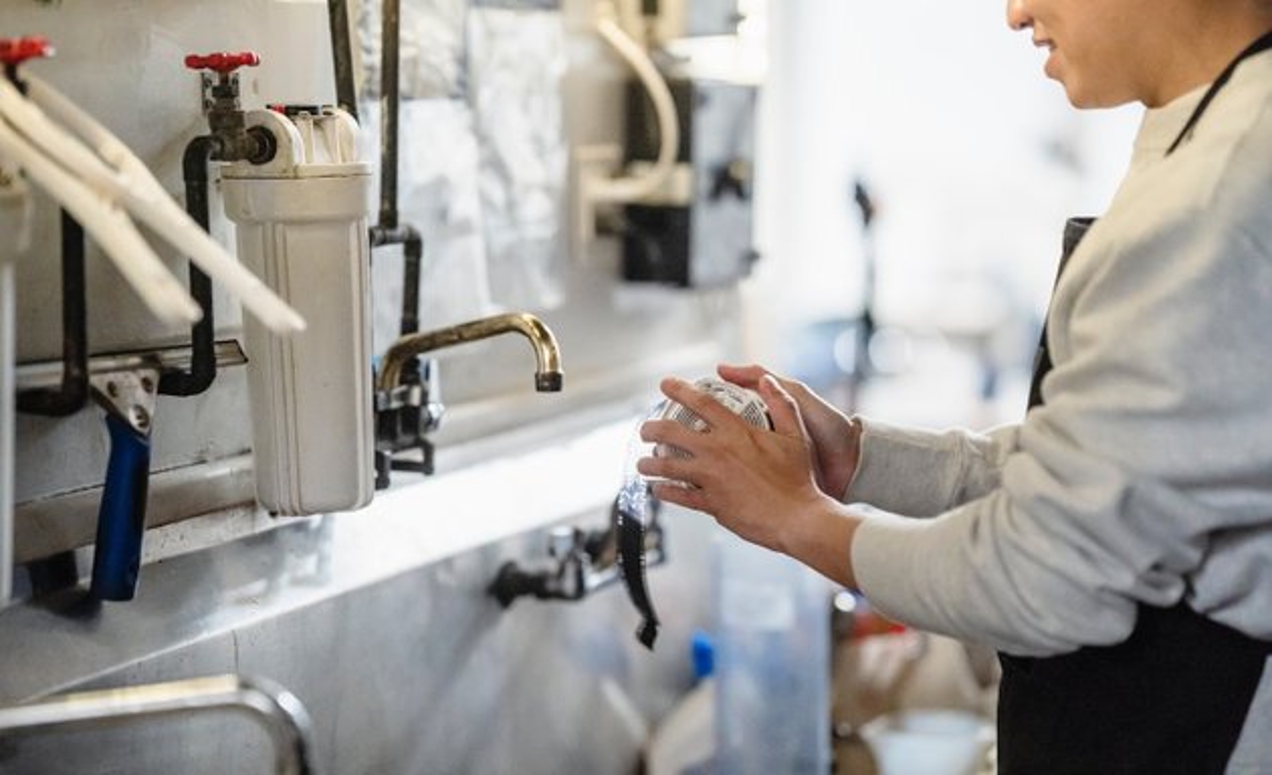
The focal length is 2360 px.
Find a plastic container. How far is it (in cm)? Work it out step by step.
Position in the image: (332, 301)
Edges: (299, 116), (315, 511)
Apparent size = sqrt((315 - 299)^2 + (511 - 116)^2) = 395 px
True size: about 32.5 cm
Depth = focal length * true size / apparent size = 2360 * 32.5 / 395 = 194.2 cm
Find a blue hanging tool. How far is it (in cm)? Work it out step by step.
Position in the image: (124, 479)
Edges: (116, 598), (132, 370)
Apparent size = sqrt((132 - 116)^2 + (598 - 370)^2) = 229 px
True size: about 18.2 cm
Depth = focal length * true size / apparent size = 2360 * 18.2 / 229 = 187.6 cm
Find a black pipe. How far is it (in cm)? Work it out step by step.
Position in the image: (196, 279)
Edges: (194, 394), (200, 136)
Apparent size = sqrt((200 - 194)^2 + (394 - 136)^2) = 258 px
True size: about 21.2 cm
Depth = focal length * true size / apparent size = 2360 * 21.2 / 258 = 193.9 cm
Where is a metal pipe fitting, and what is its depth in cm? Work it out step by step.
Position in the image: (477, 334)
Edges: (384, 354), (556, 342)
Apparent size = sqrt((556 - 384)^2 + (354 - 342)^2) = 172 px
True size: about 15.1 cm
Depth = focal length * true size / apparent size = 2360 * 15.1 / 172 = 207.2 cm
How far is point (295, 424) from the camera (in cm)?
194.6
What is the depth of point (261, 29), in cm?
205.7
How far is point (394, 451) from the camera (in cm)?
218.0
